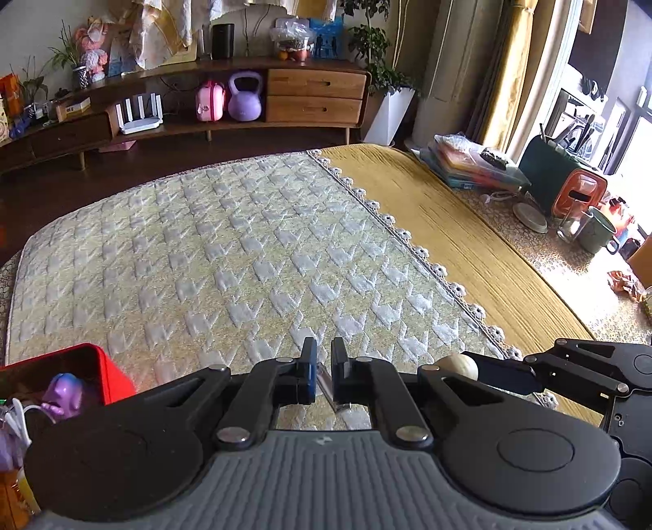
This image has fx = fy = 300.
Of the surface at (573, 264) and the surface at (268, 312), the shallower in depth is the surface at (268, 312).
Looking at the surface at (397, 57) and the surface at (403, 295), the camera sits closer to the surface at (403, 295).
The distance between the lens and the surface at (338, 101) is 1400 mm.
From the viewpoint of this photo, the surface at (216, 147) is 1500 mm away.
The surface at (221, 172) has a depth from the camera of 449 mm.
